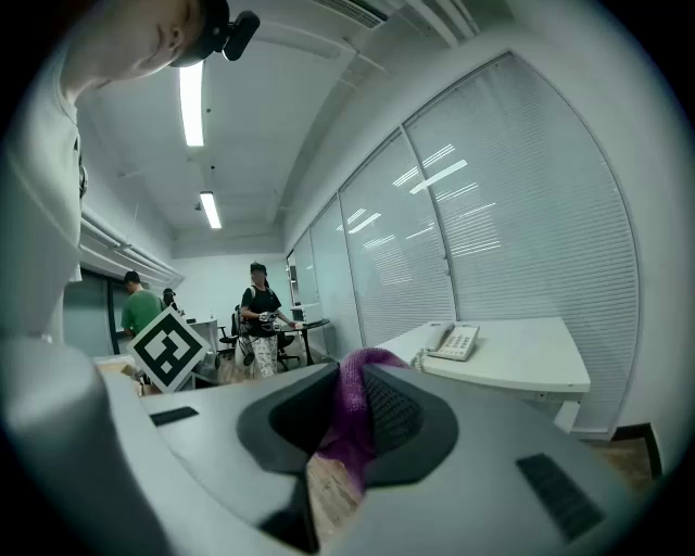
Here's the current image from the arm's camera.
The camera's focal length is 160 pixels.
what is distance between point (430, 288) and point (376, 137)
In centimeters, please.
152.0 cm.
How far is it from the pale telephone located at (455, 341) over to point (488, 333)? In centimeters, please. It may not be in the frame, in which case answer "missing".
25.4 cm.
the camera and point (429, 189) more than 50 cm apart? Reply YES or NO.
YES.
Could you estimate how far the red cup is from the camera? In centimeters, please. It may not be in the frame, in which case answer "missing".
missing
